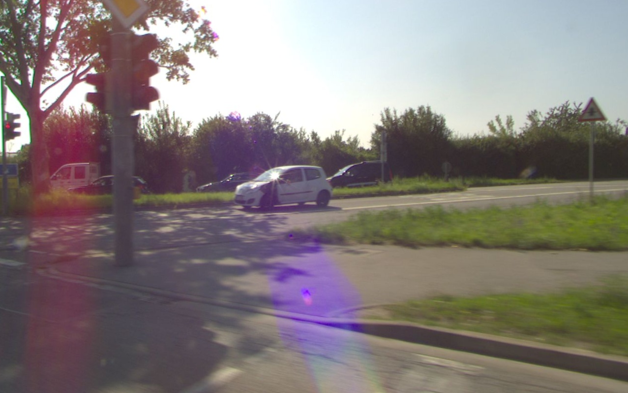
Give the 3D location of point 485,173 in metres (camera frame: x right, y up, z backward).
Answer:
(15.16, 2.07, -44.84)

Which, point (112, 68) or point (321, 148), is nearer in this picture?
point (112, 68)

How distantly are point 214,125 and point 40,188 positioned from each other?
1709 cm

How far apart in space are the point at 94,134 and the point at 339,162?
19226 millimetres

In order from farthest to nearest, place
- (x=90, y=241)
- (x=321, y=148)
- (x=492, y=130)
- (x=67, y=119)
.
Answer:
(x=492, y=130) > (x=321, y=148) > (x=67, y=119) > (x=90, y=241)

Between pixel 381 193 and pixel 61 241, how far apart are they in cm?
1593

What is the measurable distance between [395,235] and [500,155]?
38.0 metres

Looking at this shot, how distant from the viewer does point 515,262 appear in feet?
26.9

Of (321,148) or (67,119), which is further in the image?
(321,148)

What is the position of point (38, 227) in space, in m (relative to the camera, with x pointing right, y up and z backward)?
(-7.06, -0.77, -11.78)

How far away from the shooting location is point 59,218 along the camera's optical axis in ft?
45.1

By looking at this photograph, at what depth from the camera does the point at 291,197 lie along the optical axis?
16.9 m

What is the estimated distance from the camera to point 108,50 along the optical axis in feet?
24.2

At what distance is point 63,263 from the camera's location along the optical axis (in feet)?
24.8

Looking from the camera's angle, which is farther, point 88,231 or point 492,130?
point 492,130

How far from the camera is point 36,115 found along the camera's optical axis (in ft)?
63.0

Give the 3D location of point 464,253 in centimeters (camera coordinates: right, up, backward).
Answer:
(265, -95, -896)

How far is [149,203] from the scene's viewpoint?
16762 mm

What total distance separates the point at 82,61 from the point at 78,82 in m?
1.36

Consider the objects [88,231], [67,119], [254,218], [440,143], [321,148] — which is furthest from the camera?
[440,143]

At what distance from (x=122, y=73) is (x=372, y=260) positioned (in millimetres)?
4914

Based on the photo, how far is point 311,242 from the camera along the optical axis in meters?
9.96

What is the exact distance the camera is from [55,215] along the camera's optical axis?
14.5 metres
